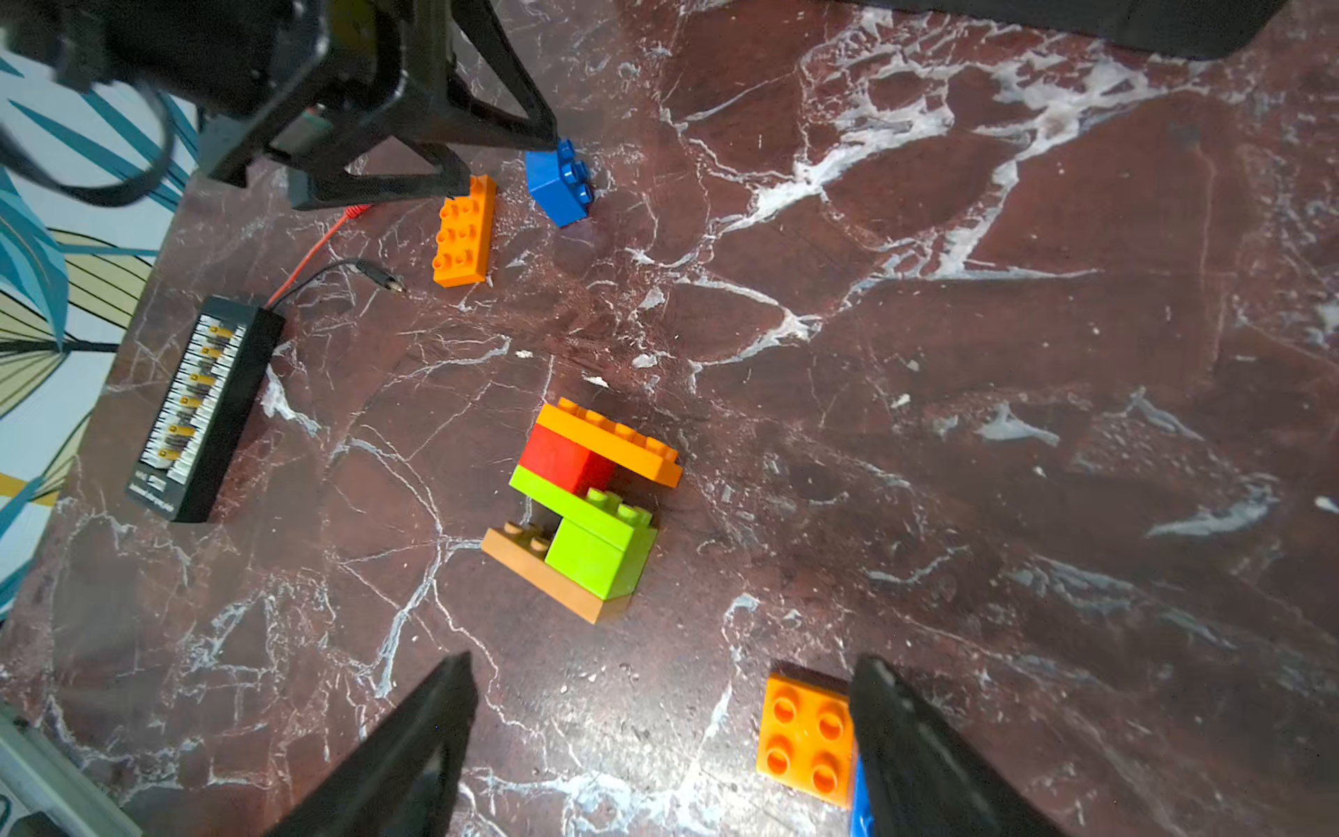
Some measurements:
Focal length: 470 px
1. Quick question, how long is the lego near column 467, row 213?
My estimate is 2.5 inches.
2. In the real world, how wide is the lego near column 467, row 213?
About 1.2 inches across.
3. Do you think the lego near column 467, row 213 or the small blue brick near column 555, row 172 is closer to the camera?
That would be the small blue brick.
